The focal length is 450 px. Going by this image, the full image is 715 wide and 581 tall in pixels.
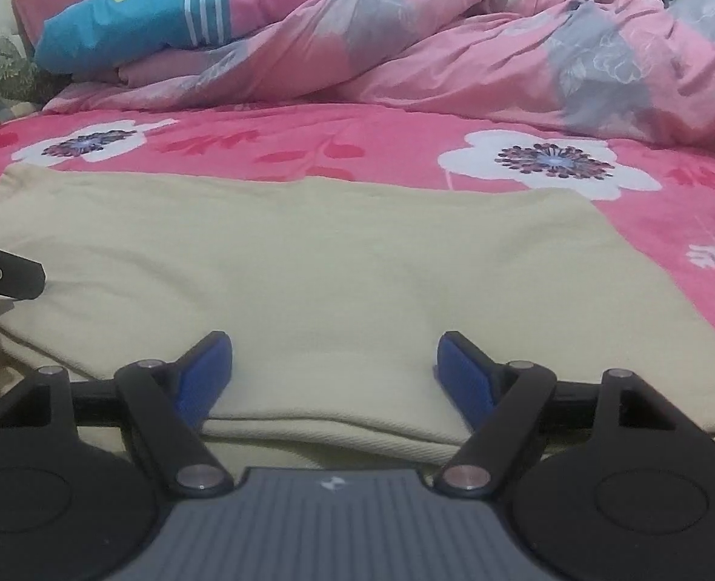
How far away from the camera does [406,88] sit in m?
0.644

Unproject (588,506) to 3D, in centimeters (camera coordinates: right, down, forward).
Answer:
(3.2, 3.1, 5.2)

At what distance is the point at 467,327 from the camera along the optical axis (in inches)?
6.44

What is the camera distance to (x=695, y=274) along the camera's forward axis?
0.221m

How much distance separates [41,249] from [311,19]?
1.913 feet

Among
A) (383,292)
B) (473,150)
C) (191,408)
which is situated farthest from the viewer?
(473,150)

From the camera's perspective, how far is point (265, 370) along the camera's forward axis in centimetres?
13.6

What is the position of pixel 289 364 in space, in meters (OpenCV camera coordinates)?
(-0.021, 0.023, 0.140)

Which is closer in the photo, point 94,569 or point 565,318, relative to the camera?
point 94,569

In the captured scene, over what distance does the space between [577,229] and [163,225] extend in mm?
245

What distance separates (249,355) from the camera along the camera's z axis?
0.143 metres

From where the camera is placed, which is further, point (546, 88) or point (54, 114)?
point (54, 114)

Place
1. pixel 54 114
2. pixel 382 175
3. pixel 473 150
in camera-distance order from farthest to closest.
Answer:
1. pixel 54 114
2. pixel 473 150
3. pixel 382 175

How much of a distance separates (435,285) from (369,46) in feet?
1.926

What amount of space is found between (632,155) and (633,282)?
39.8cm

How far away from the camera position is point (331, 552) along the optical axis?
4.8 cm

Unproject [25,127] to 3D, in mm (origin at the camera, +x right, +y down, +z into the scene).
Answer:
(-593, -275, 612)

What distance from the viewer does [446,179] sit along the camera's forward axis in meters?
0.391

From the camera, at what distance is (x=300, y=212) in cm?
26.6

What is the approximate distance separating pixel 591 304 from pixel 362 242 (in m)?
0.119

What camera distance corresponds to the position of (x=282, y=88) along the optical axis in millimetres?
674
